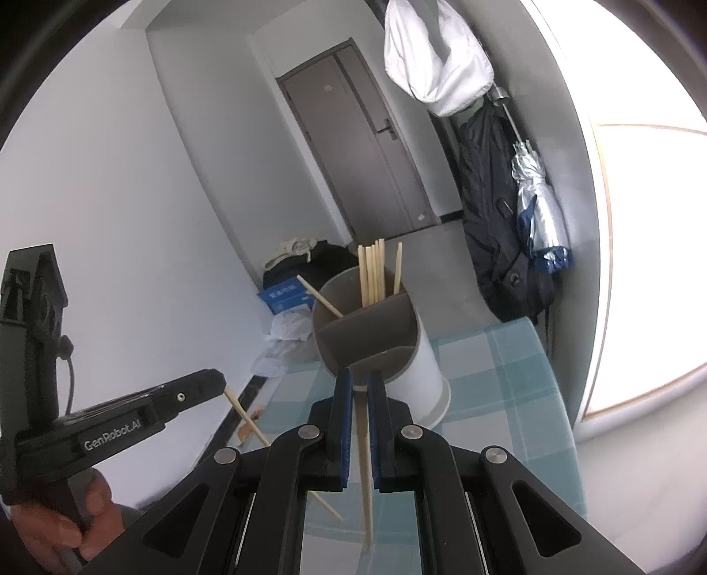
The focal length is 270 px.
**Taking 2000 millimeters as the threshold, is the spot at pixel (310,341) beyond it from the camera? Format: JSON**
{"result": false}

**Depth of the spot at pixel (241,383) from the viewer in mm? Format: JSON**
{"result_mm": 1191}

**From the camera's viewpoint, is the spot at pixel (449,163) closer in than the spot at pixel (245,371)? Format: JSON**
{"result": true}

**please estimate depth for the spot at pixel (271,411)
Use mm. Format: JSON**
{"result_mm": 426}

**What is the depth value of the spot at pixel (536,397) in mm? Format: JSON**
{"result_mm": 249}

**camera to the spot at pixel (128,336) distance pls
Use mm. Format: JSON**
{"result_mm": 745}

**Quick check: how far is the spot at pixel (241,383) from the spot at pixel (128,336) in mm? Format: JSON**
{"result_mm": 595}

